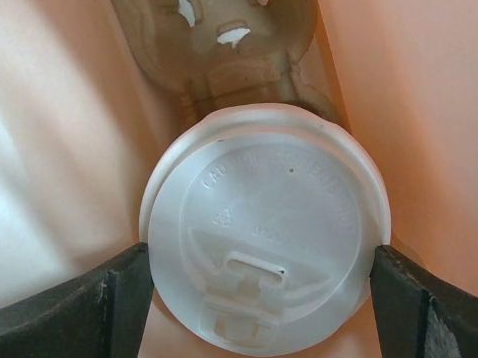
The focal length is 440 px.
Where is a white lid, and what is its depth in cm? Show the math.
Pixel: (266, 223)
Opposite edges: (216, 345), (307, 111)
Size in pixels = √((307 - 216)² + (345 - 111)²) = 251 px
True size ≈ 8.4 cm
Distance = focal length · true size / size in pixels = 440 · 8.4 / 251 = 14.7 cm
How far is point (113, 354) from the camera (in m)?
0.108
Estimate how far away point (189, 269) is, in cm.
14.2
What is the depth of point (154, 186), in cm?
13.5
